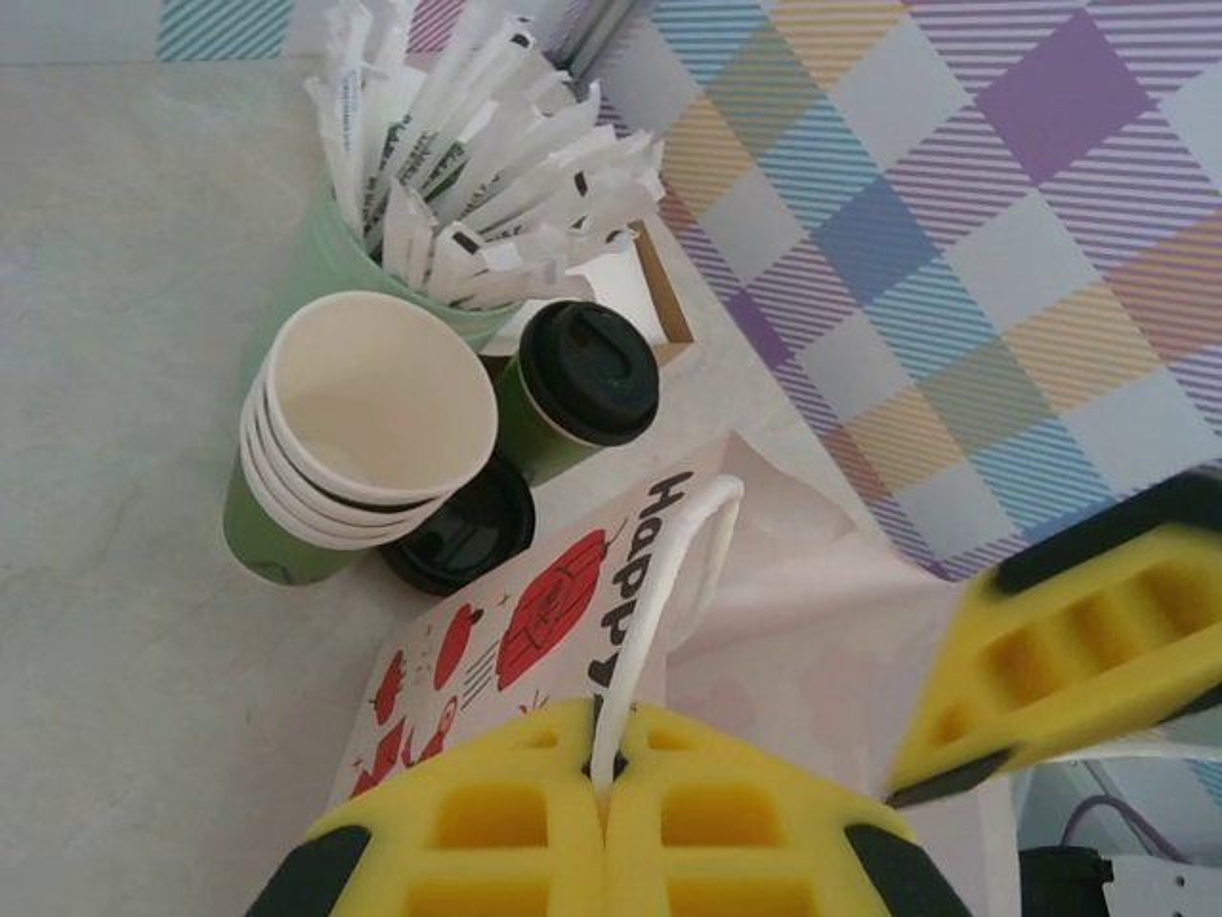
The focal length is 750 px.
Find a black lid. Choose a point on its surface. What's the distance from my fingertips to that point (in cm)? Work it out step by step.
Where the fingertips would meet: pixel (606, 744), depth ≈ 9.3 cm
Black lid: pixel (587, 363), depth ≈ 40.2 cm
Ahead = object depth − fingertip depth = 40.2 − 9.3 = 30.9 cm
Right of the fingertips ≈ -0.8 cm
Down from the fingertips ≈ -8.7 cm
Distance = √(ahead² + right² + down²) = √(30.9² + (-0.8)² + (-8.7)²) = 32.1 cm
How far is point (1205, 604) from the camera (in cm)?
10.5
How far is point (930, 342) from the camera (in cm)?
69.8
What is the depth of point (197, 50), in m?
0.483
